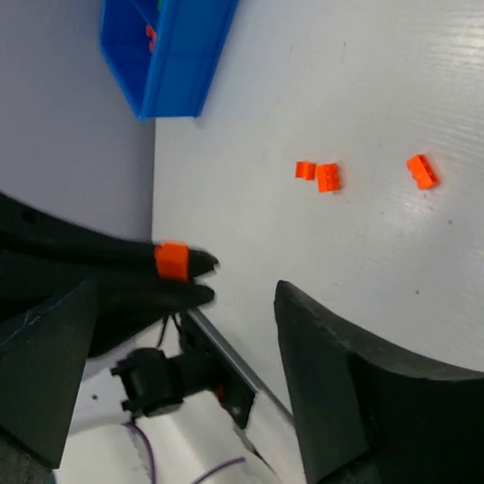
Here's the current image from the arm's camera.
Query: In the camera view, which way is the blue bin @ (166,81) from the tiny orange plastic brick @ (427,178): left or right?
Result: left
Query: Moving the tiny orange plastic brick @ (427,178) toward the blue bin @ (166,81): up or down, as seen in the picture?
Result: up
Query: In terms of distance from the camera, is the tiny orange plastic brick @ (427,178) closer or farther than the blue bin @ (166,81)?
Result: closer
